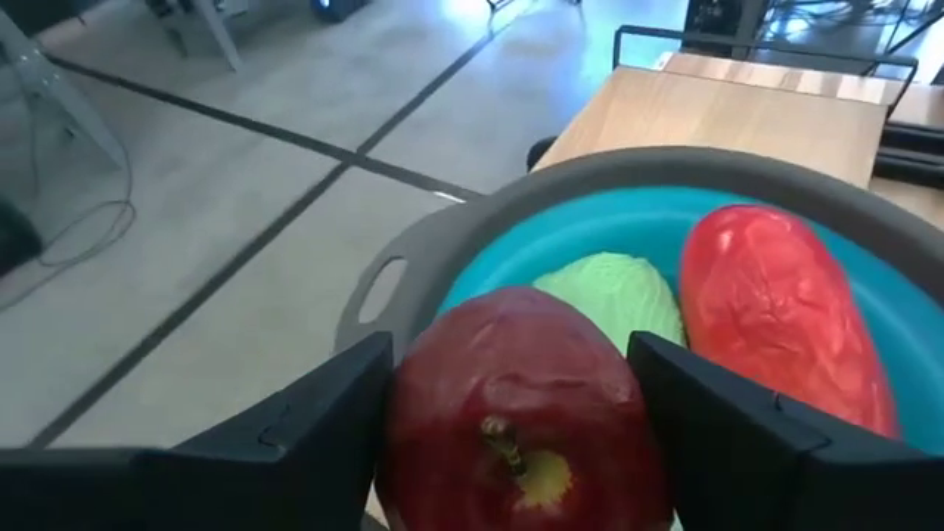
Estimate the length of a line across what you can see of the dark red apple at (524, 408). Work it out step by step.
Physical size ≈ 4.7 cm
Endpoints: (388, 408), (643, 408)
Size in pixels = 643 - 388 = 255 px
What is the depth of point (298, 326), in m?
1.55
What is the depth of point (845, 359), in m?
0.14
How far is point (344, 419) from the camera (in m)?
0.07
